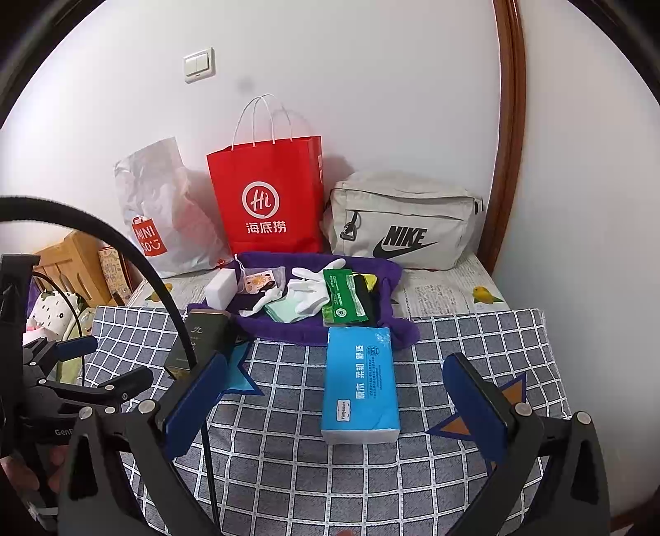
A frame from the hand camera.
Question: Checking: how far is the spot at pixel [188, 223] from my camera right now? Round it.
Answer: 0.49 metres.

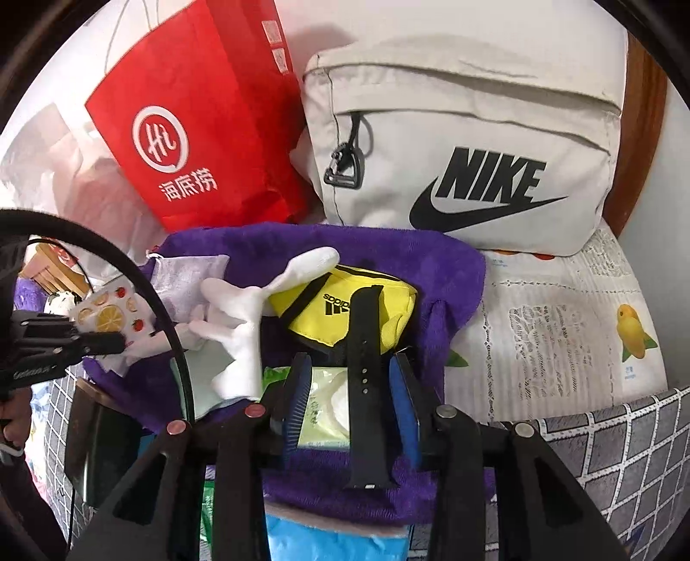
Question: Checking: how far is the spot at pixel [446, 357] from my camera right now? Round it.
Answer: 0.15 metres.

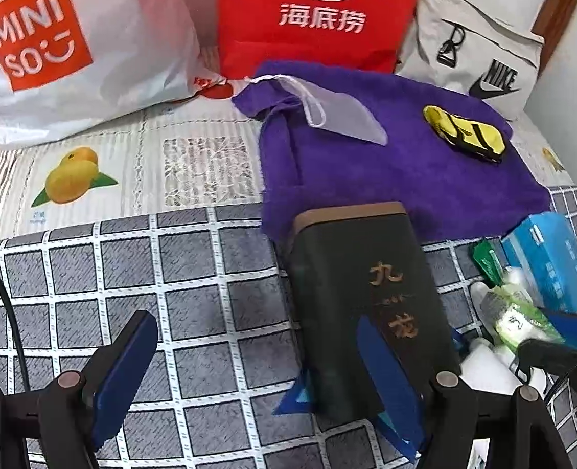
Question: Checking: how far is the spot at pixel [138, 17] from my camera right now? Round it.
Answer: 0.18 metres.

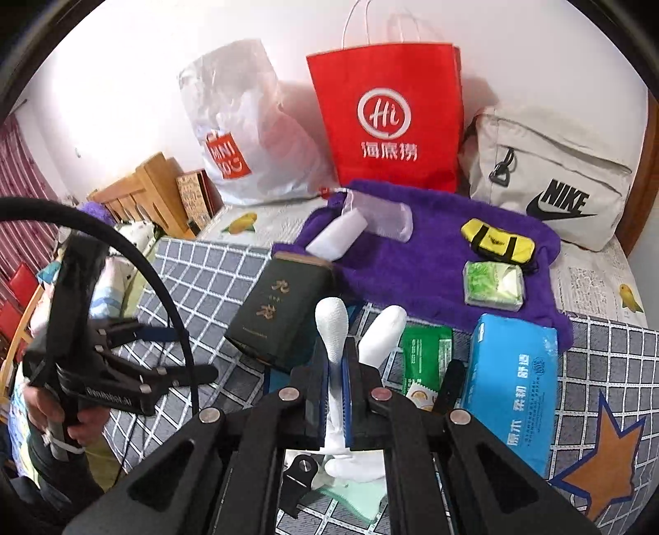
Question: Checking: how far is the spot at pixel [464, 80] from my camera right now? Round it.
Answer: 0.31 metres.

